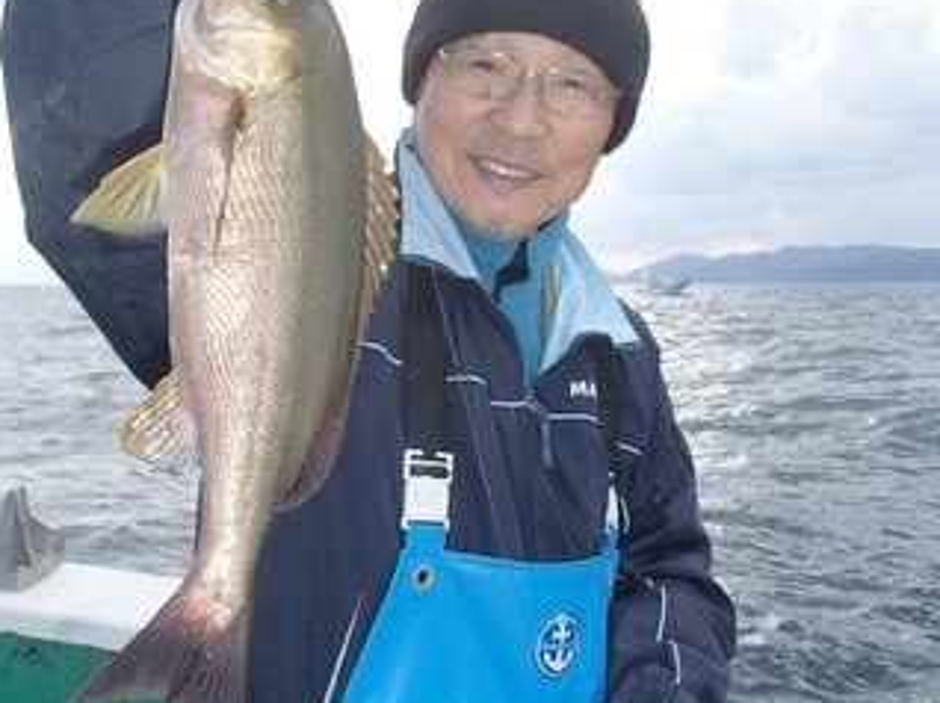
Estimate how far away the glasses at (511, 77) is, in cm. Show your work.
Edges: (436, 64), (617, 104)
Physical size ≈ 14.8 cm
Apparent size = √((617 - 436)² + (104 - 64)²) = 185 px
Focal length ≈ 1150 px
Depth = focal length · physical size / apparent size = 1150 · 14.8 / 185 = 92.0 cm
